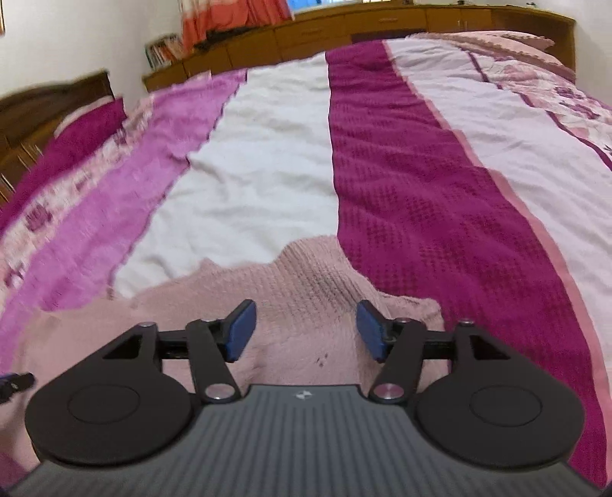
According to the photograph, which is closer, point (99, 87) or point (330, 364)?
point (330, 364)

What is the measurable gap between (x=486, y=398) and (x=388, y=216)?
253mm

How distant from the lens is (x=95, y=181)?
0.772 m

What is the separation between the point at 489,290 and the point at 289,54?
2396 millimetres

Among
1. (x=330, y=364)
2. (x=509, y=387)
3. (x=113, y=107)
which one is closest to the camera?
(x=509, y=387)

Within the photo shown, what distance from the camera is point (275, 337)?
202 millimetres

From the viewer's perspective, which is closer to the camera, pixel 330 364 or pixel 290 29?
pixel 330 364

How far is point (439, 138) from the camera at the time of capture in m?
0.384

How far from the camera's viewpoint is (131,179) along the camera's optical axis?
0.658 m

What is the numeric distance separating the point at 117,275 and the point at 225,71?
7.608 feet

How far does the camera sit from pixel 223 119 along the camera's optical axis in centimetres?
71.6

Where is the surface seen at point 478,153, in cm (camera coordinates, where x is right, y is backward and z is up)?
(23.6, -32.6, 11.4)

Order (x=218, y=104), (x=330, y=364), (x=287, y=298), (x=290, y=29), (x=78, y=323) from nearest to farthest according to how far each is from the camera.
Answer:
(x=330, y=364), (x=287, y=298), (x=78, y=323), (x=218, y=104), (x=290, y=29)

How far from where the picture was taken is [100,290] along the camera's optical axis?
32.4 centimetres

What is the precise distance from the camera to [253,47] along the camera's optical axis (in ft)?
6.464

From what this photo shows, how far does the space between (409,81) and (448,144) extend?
0.359 metres

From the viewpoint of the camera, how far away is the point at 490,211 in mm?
243

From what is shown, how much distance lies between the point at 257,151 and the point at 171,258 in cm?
25.3

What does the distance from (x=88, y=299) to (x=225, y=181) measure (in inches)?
11.18

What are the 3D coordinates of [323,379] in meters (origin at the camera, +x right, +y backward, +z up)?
(0.011, -0.163, -0.088)

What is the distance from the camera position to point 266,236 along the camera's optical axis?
0.312 metres

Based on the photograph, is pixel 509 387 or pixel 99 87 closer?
pixel 509 387

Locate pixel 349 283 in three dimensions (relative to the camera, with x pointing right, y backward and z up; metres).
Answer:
(0.033, -0.210, -0.034)
